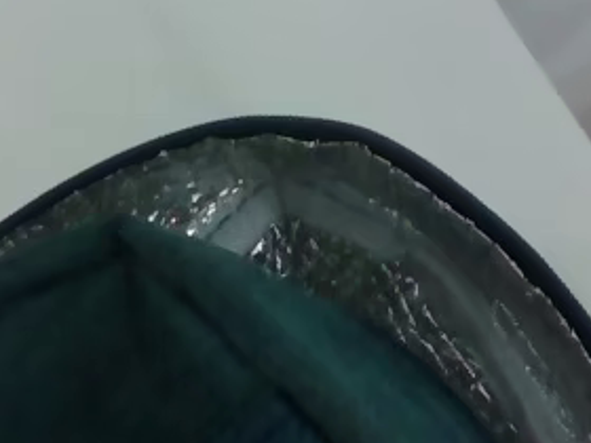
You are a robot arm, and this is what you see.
For this image, determine the depth of the spot at pixel (62, 98). Give it in centimetres.
Answer: 50.9 centimeters
What's the z-distance of the spot at pixel (520, 117) from the camera (centimetres)?
Answer: 83.2 centimeters
Compute the depth of the spot at pixel (543, 136) in camera coordinates. Give it in centimetres.
Answer: 84.0 centimeters
